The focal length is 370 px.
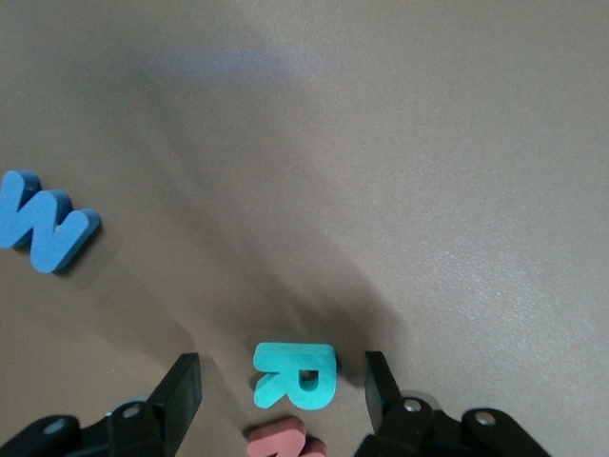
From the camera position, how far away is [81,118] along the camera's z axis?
149 millimetres

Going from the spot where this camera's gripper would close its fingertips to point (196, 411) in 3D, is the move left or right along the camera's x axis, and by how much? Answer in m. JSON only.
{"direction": "left", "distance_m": 0.034}

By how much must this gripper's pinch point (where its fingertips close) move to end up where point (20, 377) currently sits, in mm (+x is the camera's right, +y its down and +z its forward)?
(-119, 7, 1)

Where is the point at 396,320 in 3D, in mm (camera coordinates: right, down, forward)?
(37, 37, 151)

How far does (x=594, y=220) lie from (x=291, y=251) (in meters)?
0.12

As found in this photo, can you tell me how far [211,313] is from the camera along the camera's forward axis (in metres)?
0.16

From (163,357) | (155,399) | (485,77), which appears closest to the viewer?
(155,399)

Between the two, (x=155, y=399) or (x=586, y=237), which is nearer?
(x=155, y=399)

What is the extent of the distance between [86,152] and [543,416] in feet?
0.72

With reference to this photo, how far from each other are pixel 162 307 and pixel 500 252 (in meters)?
0.14

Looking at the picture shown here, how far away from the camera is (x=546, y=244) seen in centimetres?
14.4

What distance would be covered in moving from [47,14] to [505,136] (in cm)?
18.6

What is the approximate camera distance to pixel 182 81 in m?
0.14

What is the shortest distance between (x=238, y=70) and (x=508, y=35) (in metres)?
0.10

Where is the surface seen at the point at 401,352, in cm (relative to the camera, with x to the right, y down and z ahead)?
(3.9, 5.1, 15.3)

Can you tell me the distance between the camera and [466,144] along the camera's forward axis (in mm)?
141

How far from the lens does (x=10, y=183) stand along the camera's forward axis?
14.6 centimetres

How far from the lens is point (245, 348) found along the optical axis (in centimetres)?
15.7

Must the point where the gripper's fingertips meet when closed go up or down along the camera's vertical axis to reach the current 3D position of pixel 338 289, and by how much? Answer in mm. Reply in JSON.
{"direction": "up", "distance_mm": 35}

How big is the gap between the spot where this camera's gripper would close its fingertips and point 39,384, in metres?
0.11

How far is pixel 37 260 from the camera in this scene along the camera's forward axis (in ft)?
0.49

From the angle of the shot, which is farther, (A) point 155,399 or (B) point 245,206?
(B) point 245,206

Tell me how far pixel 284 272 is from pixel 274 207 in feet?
0.09

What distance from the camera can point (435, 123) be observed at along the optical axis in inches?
5.56

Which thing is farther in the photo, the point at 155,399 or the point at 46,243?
the point at 46,243

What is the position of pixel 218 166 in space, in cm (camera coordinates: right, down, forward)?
(-3.5, -2.6, 14.8)

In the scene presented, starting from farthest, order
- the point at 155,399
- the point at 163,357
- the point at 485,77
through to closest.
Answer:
the point at 163,357 > the point at 485,77 > the point at 155,399
